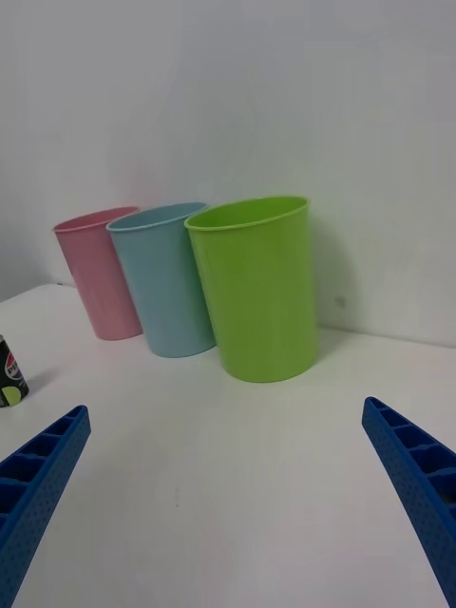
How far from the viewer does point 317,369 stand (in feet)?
1.717

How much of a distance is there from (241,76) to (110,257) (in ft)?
1.133

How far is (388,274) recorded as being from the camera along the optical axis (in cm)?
51.7

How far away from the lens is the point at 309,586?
28.1 centimetres

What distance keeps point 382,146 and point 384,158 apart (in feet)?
0.045

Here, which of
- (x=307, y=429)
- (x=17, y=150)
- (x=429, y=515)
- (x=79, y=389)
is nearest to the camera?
(x=429, y=515)

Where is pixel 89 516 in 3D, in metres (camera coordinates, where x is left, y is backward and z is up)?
(0.136, -0.375, -0.213)

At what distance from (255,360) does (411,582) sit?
11.19 inches

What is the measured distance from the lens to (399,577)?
276 millimetres

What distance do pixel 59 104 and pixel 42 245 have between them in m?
0.423

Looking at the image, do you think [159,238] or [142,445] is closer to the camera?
[142,445]

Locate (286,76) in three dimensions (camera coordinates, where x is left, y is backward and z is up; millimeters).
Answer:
(-81, -483, 301)

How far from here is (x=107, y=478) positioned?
1.362 ft

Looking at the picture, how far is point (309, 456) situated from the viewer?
389 mm

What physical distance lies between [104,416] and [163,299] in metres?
0.187

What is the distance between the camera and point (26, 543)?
99 mm

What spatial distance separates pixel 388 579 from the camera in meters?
0.276

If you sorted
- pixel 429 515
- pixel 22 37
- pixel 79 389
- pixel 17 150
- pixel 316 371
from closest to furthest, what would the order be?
pixel 429 515
pixel 316 371
pixel 79 389
pixel 22 37
pixel 17 150

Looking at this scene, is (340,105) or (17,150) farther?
(17,150)

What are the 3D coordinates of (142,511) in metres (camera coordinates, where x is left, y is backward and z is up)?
(0.082, -0.368, -0.204)

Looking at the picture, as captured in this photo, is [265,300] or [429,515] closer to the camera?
[429,515]

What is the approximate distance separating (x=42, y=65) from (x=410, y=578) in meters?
0.973

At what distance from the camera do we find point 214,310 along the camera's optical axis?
0.506 m
